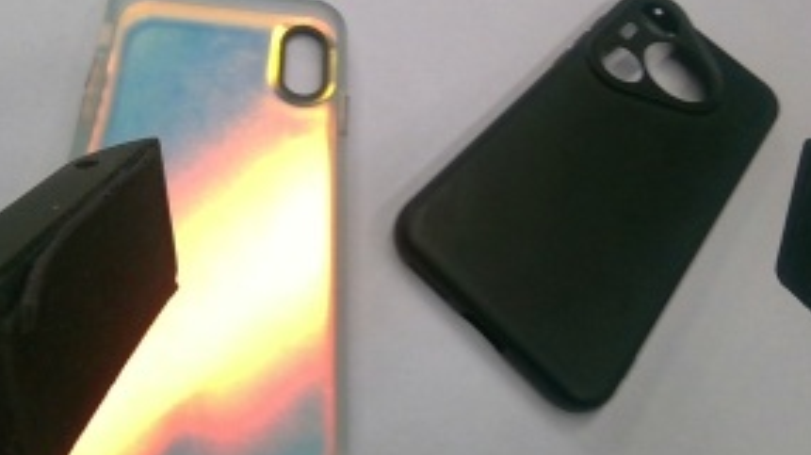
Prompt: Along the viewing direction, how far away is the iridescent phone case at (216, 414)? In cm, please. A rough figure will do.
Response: 15cm.

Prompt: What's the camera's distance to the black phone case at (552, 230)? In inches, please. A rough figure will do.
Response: 7in.

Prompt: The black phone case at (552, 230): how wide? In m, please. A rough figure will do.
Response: 0.08m.

